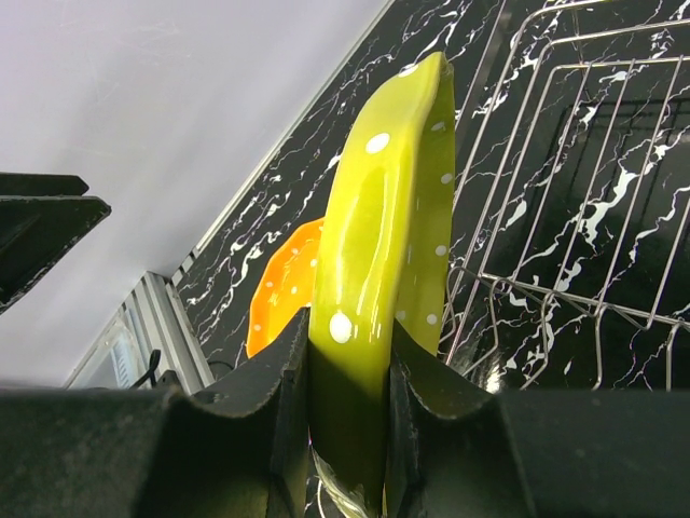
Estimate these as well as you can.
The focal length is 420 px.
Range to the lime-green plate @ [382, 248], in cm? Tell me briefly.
The estimated depth of the lime-green plate @ [382, 248] from the camera is 10 cm.
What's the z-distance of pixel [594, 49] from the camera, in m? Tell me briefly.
The camera sees pixel [594, 49] at a depth of 0.37 m.
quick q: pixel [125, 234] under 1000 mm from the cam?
yes
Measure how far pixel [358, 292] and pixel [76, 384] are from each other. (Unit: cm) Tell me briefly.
Measured point to point, pixel [358, 292] and pixel [76, 384] are 81 cm apart.
